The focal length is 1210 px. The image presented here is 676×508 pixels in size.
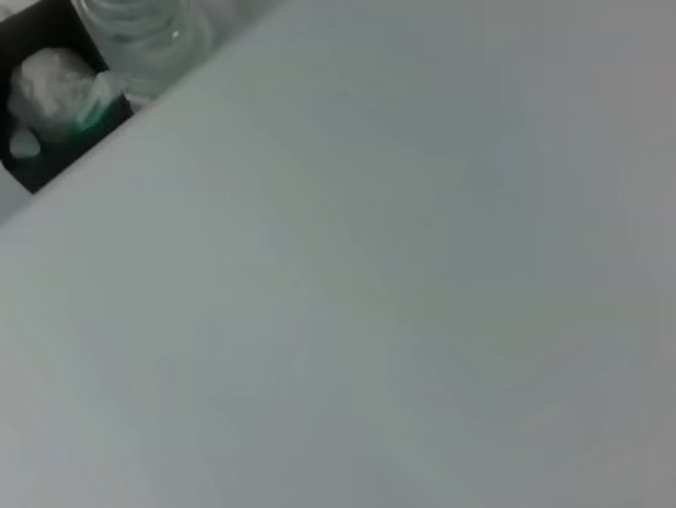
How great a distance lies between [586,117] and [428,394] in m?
0.055

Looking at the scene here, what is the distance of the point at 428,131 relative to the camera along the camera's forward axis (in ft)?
0.696

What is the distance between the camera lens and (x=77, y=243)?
207 millimetres

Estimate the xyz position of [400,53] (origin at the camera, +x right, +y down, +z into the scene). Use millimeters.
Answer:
(11, -35, 214)

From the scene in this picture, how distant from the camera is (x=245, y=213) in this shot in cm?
20.9

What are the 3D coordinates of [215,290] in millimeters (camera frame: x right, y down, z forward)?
(-21, 6, 207)

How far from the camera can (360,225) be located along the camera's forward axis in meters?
0.210

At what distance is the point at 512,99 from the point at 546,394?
51 mm

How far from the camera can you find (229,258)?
8.19 inches

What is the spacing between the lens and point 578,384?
0.682 feet

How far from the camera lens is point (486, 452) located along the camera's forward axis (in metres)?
0.206

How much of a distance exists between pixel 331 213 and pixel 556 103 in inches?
1.70

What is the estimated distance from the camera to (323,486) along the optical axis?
20.4 cm

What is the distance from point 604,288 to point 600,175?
1.9cm

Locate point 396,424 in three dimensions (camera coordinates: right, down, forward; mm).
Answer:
(10, 29, 206)

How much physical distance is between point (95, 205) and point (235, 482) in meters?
0.053

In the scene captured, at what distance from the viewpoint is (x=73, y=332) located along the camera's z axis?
206mm

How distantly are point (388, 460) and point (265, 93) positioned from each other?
6.7cm
